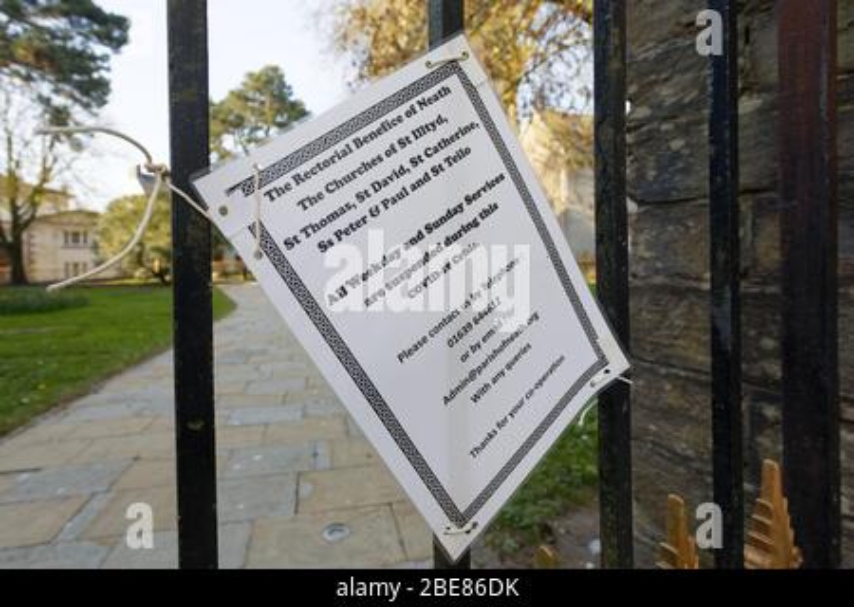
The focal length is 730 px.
What distance separates the laminated sign @ x=426, y=283 from the camera? Use inches. -> 20.3
Find the depth of pixel x=464, y=274. Use inches. -> 20.8
How much distance separates the camera from pixel x=222, y=202? Use inches. -> 18.7
What distance separates pixel x=431, y=241 from the camera? Use inches. -> 20.4
